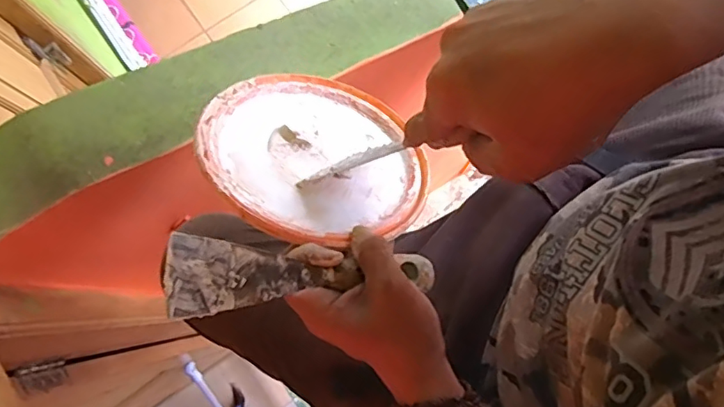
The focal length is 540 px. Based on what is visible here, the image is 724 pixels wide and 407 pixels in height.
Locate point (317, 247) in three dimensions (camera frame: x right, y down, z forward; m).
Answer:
(-0.028, 0.027, 0.342)

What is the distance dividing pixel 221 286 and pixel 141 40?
2.49 m

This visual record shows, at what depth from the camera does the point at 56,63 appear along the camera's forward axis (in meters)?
1.62

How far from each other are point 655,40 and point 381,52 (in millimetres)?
477

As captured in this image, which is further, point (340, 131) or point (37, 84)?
point (37, 84)

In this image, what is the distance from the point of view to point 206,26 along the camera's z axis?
8.712 feet

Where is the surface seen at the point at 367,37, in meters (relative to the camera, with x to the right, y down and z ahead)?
(0.007, -0.200, 0.652)

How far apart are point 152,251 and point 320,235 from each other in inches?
17.48

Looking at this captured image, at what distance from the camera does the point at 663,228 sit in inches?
11.30

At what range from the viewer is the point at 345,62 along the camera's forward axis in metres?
0.63

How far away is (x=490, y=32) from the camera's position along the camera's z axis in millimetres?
225

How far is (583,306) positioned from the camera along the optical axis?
303 mm

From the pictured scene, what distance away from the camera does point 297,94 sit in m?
0.46

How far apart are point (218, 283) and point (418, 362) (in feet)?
0.42

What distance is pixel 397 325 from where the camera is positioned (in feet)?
1.06

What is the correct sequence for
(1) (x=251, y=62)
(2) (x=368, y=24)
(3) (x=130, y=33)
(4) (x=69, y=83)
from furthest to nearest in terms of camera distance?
(3) (x=130, y=33)
(4) (x=69, y=83)
(2) (x=368, y=24)
(1) (x=251, y=62)

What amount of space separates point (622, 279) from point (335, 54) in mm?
440

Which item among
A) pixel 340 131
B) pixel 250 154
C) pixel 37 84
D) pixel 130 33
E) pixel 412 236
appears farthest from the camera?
pixel 130 33

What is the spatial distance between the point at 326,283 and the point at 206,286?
0.07m

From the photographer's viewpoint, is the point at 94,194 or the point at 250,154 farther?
the point at 94,194

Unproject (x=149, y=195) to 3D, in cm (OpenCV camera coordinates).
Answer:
(-22.5, -0.8, 57.2)

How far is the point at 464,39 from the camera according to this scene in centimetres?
23.4

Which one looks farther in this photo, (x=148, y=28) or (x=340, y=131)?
(x=148, y=28)
